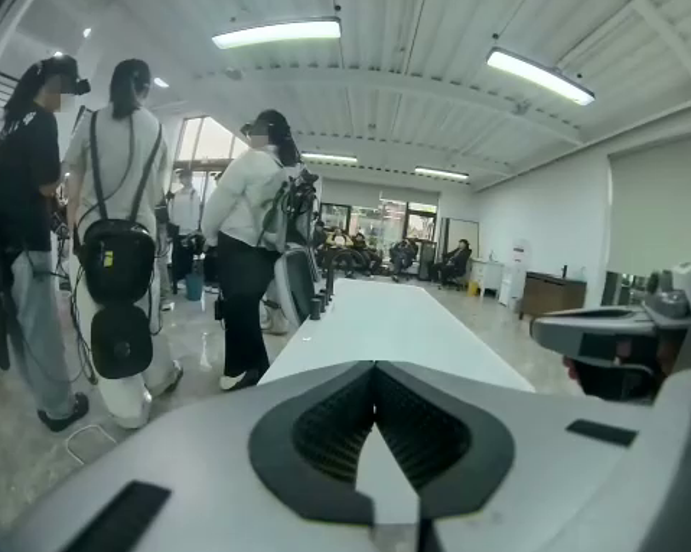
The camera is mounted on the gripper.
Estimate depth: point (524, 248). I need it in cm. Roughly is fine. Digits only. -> 338
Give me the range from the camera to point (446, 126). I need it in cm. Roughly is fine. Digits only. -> 288
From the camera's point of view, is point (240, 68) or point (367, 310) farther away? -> point (240, 68)
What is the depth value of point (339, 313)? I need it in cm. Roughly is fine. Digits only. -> 110
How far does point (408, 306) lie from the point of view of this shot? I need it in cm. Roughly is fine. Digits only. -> 135
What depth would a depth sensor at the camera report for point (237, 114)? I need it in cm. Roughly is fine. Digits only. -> 329
